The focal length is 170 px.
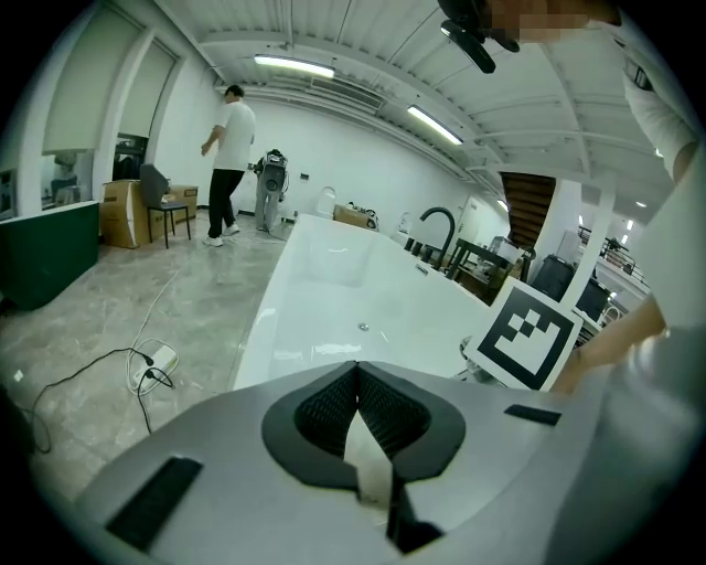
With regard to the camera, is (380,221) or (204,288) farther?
(380,221)

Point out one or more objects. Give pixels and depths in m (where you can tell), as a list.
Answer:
- person (228,163)
- tub (330,280): 1.295 m
- cloth (365,455)
- curved faucet (452,226): 0.690 m

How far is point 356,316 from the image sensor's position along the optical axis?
101.9 centimetres

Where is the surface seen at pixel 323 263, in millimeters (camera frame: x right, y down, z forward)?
(-233, -143, 1273)

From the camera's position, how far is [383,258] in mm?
1206

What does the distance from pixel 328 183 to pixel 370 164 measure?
1003 millimetres

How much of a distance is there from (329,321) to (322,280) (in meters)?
0.453

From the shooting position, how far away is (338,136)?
2744 millimetres

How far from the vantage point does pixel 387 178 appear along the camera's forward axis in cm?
336.5

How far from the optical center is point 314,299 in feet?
3.420

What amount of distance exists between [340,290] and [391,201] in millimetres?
3236

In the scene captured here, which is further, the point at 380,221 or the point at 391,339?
the point at 380,221

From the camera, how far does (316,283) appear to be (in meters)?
1.222

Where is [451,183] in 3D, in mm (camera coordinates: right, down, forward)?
(2628, -2633, 3722)

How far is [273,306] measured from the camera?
0.760ft

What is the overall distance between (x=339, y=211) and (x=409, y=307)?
2610mm

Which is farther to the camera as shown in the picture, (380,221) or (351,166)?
(380,221)

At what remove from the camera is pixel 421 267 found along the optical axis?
844mm
